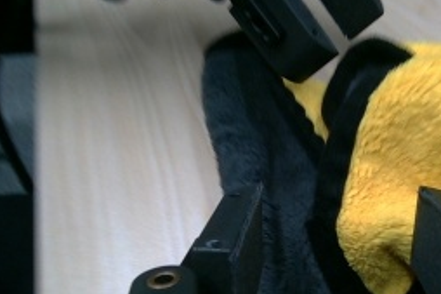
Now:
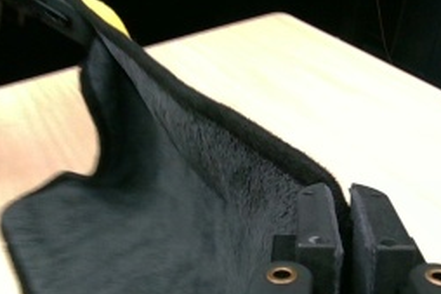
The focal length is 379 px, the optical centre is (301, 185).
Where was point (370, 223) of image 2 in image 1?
on the gripper
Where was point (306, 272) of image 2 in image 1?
on the gripper
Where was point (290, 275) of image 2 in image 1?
on the gripper
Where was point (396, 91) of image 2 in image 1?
out of view
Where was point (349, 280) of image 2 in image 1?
on the gripper
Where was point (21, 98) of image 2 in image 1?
out of view
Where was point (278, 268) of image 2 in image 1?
on the gripper
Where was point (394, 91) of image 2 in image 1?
out of view
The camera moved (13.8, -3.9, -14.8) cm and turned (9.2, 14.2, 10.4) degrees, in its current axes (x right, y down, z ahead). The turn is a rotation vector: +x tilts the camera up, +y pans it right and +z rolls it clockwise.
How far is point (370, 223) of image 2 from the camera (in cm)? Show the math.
Same point in image 1: it moves with the camera, so can't triangulate
Depth by eye ≈ 8.2 cm
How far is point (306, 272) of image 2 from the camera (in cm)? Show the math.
Same point in image 1: it moves with the camera, so can't triangulate
Depth by eye ≈ 6.9 cm
